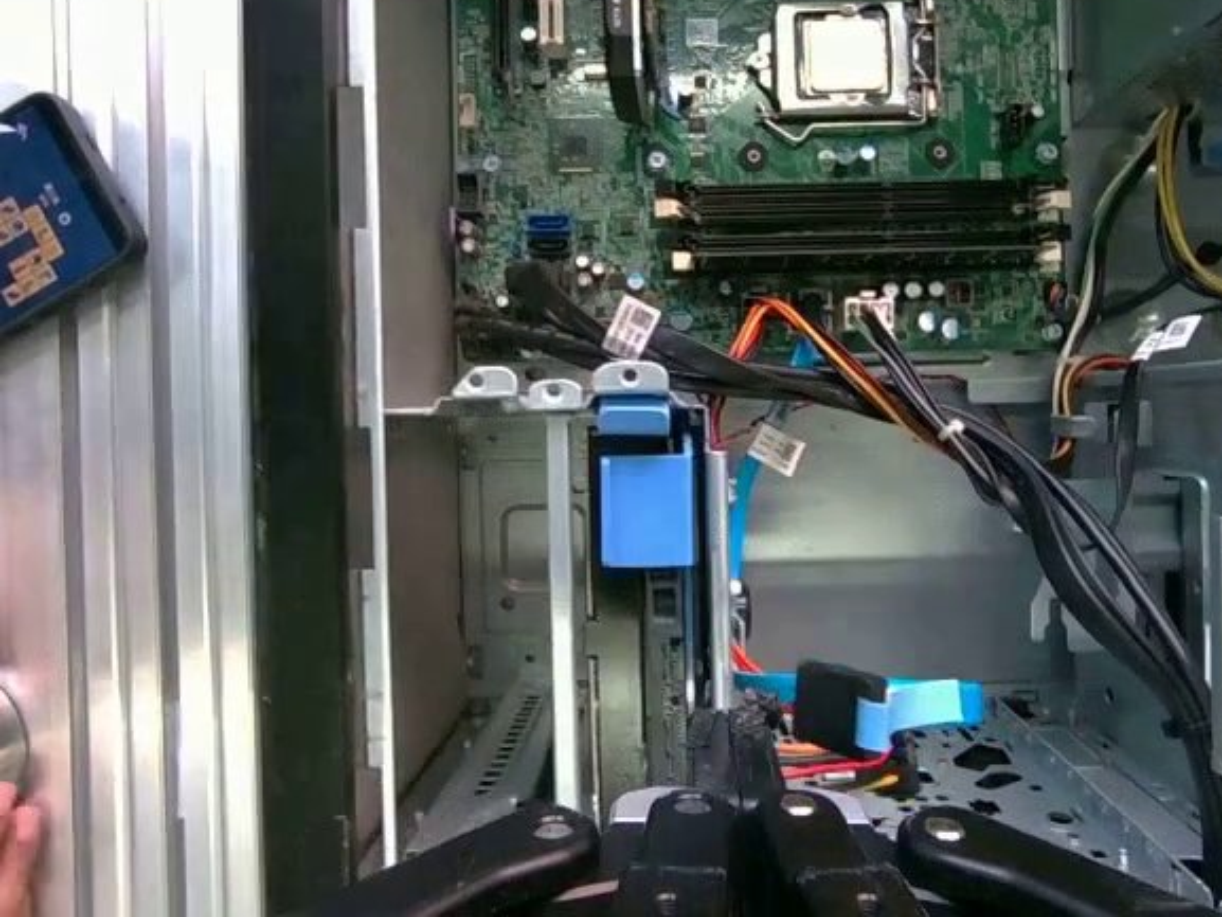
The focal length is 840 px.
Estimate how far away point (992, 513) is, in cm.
35.7
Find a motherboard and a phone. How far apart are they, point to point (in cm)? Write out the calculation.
Motherboard: at (727, 102), depth ≈ 33.9 cm
Phone: at (68, 227), depth ≈ 34.3 cm
Offset across the image ≈ 27.7 cm
Depth offset = 34.3 − 33.9 = 0.4 cm
Total distance = √(offset across the image² + depth offset²) = √(27.7² + 0.4²) = 27.7 cm
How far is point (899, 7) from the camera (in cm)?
33.5
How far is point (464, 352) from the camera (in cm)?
33.4
